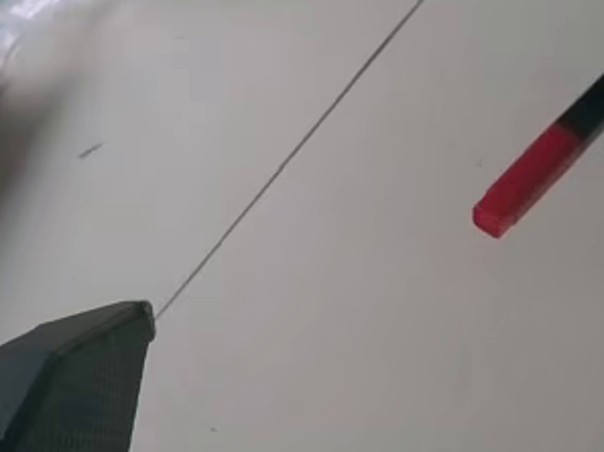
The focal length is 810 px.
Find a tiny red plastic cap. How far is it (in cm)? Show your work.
Position in the image: (558, 147)
Opposite edges: (479, 228), (573, 134)
Apparent size = √((573 - 479)² + (228 - 134)²) = 133 px
Real size ≈ 3.2 cm
Distance = focal length × real size / apparent size = 810 × 3.2 / 133 = 19.5 cm
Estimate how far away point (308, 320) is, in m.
0.262
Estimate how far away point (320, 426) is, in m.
0.230
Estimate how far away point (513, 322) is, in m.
0.234
